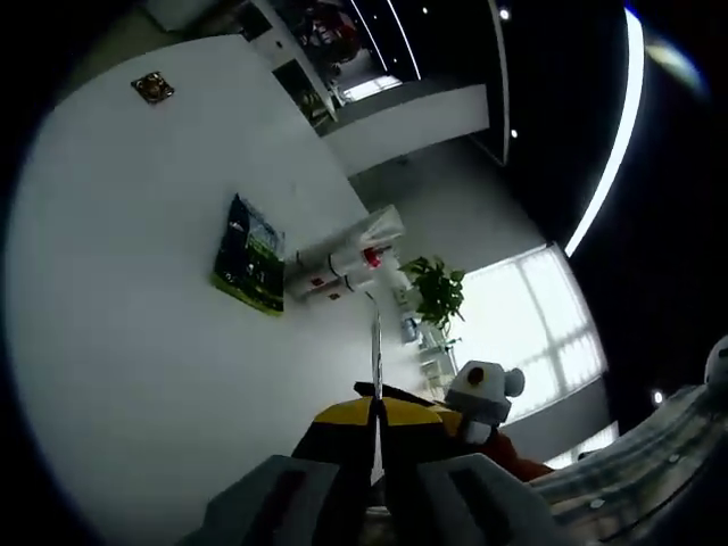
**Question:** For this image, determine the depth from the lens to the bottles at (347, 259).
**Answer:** Approximately 0.315m.

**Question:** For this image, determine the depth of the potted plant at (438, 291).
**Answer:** Approximately 1.139m.

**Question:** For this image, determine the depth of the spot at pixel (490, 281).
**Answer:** Approximately 2.432m.

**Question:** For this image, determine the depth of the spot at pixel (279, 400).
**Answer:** Approximately 0.232m.

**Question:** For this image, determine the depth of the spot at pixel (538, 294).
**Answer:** Approximately 2.190m.

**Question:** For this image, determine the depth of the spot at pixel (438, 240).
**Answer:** Approximately 2.749m.

